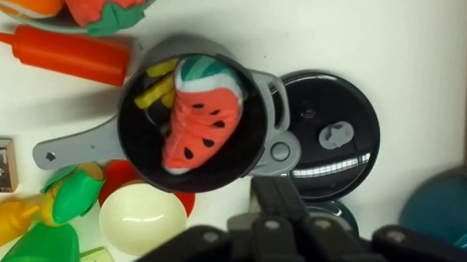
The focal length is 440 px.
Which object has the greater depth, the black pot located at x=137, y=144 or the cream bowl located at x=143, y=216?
The cream bowl
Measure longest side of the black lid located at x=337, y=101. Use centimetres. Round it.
11 cm
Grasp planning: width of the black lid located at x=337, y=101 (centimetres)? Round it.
8 cm
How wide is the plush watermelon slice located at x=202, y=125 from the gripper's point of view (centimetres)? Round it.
6 cm
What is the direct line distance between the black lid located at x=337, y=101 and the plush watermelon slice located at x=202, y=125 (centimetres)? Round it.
13 cm
